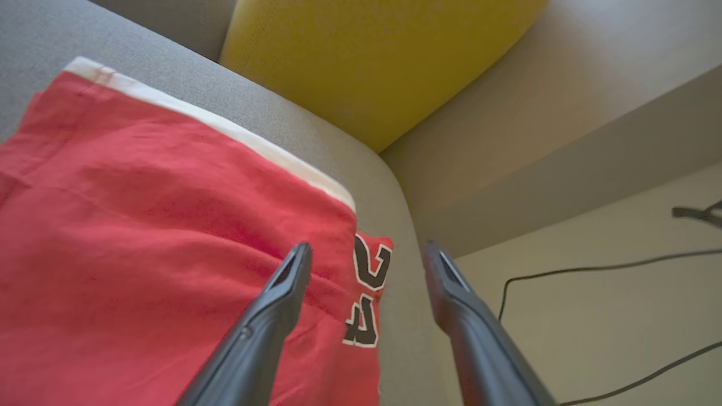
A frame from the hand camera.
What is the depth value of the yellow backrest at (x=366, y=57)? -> 38.0 cm.
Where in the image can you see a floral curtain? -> Not visible.
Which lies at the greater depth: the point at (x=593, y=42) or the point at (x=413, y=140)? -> The point at (x=413, y=140).
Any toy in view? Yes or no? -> No.
